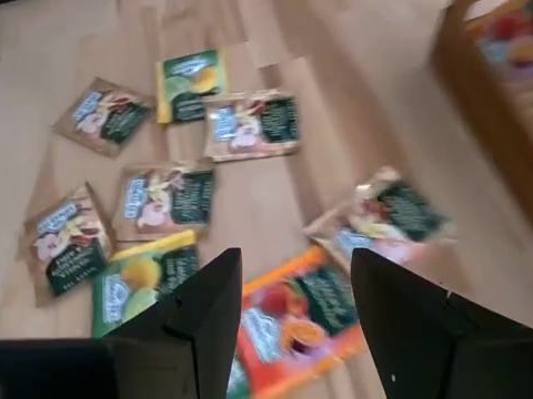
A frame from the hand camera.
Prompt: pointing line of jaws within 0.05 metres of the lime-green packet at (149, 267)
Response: nope

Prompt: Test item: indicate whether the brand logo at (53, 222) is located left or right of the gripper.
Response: left

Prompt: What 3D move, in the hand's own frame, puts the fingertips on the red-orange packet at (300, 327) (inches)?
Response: 0.3 inches right, then 3.6 inches down, then 3.0 inches forward

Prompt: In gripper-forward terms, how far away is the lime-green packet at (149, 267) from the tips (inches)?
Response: 4.5 inches

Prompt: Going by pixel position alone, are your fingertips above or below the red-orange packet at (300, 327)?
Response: above

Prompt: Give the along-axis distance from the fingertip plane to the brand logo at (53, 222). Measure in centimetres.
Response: 15.0 centimetres

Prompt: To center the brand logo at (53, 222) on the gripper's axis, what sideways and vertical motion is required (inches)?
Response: 6.8 inches left, then 2.2 inches down

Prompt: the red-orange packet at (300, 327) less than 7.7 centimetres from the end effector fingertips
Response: nope

